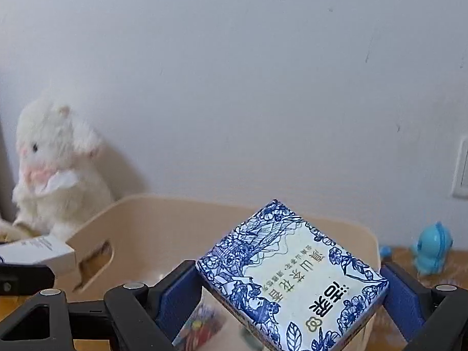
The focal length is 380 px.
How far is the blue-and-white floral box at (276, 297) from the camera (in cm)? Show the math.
Real size ≈ 4.4 cm
Endpoints: (246, 329), (332, 239)
Apparent size = √((332 − 246)² + (329 − 239)²) = 124 px
Depth = focal length × real size / apparent size = 380 × 4.4 / 124 = 13.5 cm
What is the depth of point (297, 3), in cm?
43.6
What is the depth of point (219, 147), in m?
0.532
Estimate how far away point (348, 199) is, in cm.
53.6
